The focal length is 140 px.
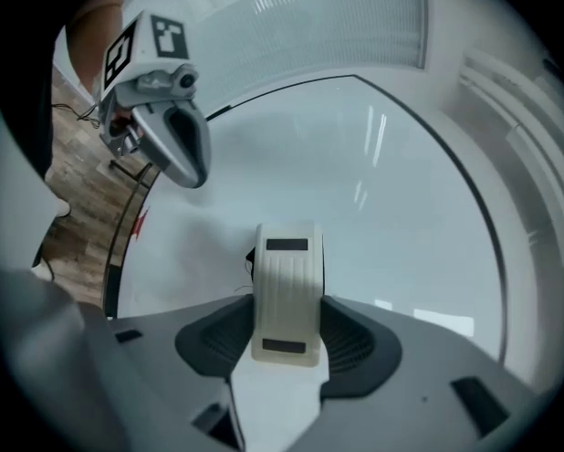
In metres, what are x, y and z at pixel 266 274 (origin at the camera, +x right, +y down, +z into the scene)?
(-0.011, 0.036, 0.099)

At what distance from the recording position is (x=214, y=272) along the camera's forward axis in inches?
7.41

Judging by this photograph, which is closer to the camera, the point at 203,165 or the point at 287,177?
the point at 203,165

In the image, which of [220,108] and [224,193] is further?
[220,108]

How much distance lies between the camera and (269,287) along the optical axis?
0.096 m

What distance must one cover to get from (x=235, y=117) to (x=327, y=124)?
368mm

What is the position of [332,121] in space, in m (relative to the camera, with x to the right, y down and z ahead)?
(0.110, -0.230, 0.252)

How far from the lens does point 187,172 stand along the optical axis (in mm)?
115

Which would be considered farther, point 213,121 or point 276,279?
point 213,121

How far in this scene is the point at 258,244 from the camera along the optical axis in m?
0.106

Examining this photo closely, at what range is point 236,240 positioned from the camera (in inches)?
7.78

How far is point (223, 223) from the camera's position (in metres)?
0.219

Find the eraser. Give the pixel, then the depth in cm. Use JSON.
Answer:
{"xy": [287, 289], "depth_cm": 9.4}

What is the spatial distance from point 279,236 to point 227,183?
0.210m

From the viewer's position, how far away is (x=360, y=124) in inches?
9.06

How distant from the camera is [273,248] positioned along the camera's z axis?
10.2 centimetres

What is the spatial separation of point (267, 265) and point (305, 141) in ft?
0.818

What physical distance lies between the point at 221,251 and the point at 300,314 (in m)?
0.155
